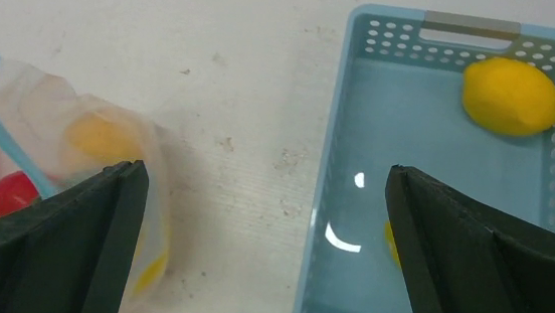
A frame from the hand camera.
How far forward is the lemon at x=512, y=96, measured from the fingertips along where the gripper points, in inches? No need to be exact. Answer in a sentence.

For the fingertips to be even with the lemon at x=512, y=96, the arm must advance 7 in.

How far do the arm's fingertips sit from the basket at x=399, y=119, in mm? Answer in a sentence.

The Euclidean distance from the gripper fingertips to the basket at x=399, y=119 is 315 mm.

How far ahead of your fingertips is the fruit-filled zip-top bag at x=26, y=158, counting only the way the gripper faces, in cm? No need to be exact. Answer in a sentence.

The along-axis distance from the fingertips to the fruit-filled zip-top bag at x=26, y=158 works out to 4 cm.

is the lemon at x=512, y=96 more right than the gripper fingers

yep

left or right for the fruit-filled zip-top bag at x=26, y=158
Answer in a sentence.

Relative to the gripper, the fruit-filled zip-top bag at x=26, y=158 is on the left.

